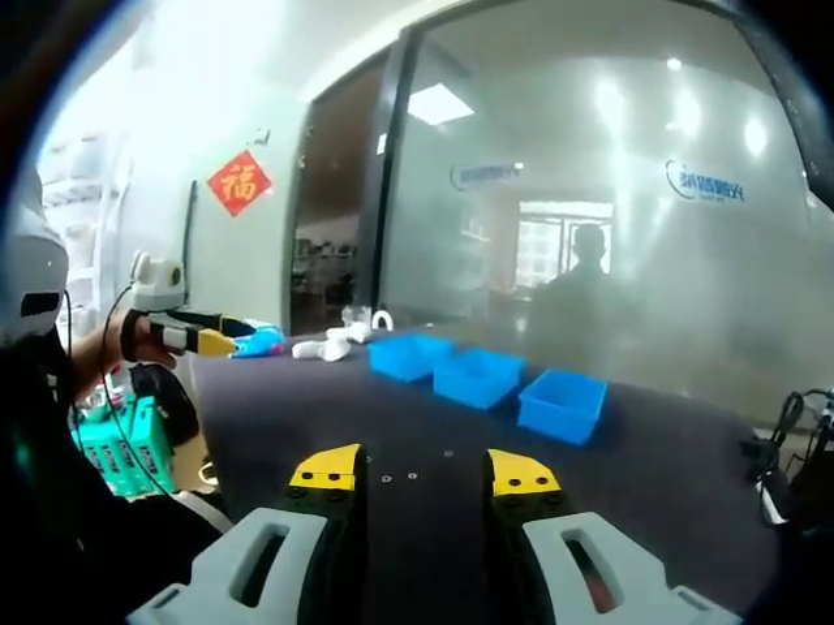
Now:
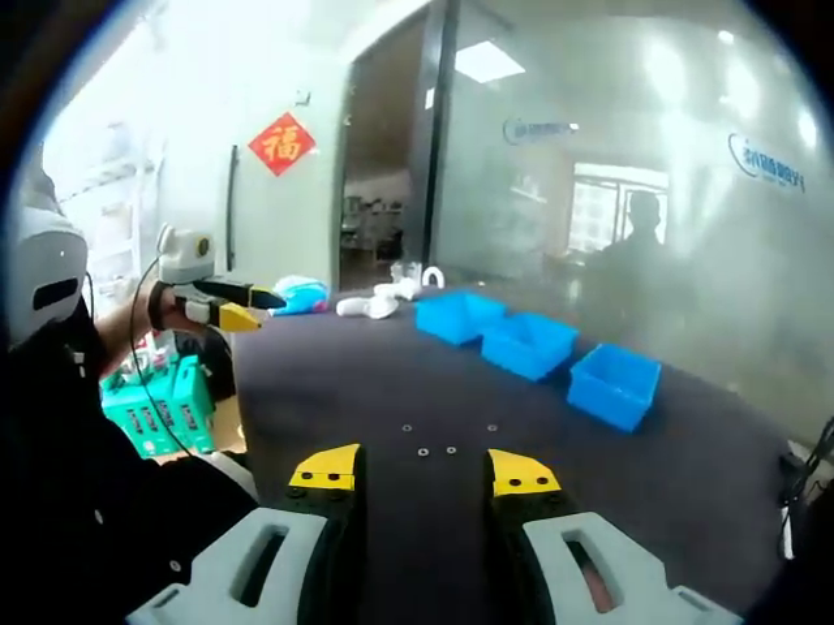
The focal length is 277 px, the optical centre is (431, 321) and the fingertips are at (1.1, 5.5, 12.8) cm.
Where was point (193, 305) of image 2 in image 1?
[171, 331]
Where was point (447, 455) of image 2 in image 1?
[409, 480]
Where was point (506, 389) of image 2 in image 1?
[458, 419]
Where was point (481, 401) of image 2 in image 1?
[436, 430]
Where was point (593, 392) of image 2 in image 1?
[543, 414]
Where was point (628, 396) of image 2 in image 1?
[577, 414]
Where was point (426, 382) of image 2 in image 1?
[383, 416]
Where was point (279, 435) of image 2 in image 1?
[250, 466]
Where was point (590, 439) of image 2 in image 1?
[544, 455]
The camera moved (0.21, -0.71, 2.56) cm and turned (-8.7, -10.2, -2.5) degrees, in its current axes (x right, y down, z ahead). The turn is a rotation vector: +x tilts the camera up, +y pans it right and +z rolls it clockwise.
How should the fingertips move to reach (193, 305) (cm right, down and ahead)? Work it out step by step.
Match in image 1: (171, 331)
Lens distortion: too large to triangulate
Depth by eye ≈ 18.0 cm
Right of the camera ≈ -21.4 cm
Down from the camera ≈ -1.5 cm
From the fingertips = (right, down, depth) - fingertips = (-21.4, -1.5, 18.0) - (1.1, 5.5, 12.8) = (-22.5, -7.0, 5.2) cm
Between the fingers? no
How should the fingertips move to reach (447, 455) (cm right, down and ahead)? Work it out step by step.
Match in image 1: (409, 480)
Lens distortion: too large to triangulate
Depth by eye ≈ 24.9 cm
Right of the camera ≈ 1.6 cm
Down from the camera ≈ 13.1 cm
From the fingertips = (right, down, depth) - fingertips = (1.6, 13.1, 24.9) - (1.1, 5.5, 12.8) = (0.5, 7.6, 12.1) cm
Between the fingers? no
